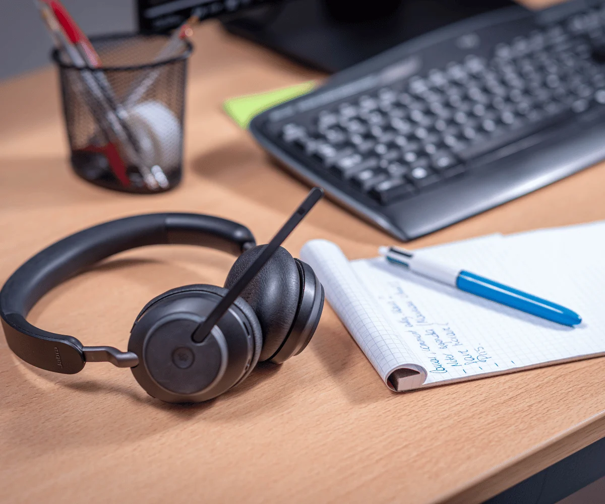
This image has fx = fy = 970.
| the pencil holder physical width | 84 mm |
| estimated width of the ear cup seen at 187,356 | 68 mm |
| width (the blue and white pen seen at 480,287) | 10 mm |
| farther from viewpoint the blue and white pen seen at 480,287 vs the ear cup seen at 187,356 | the blue and white pen |
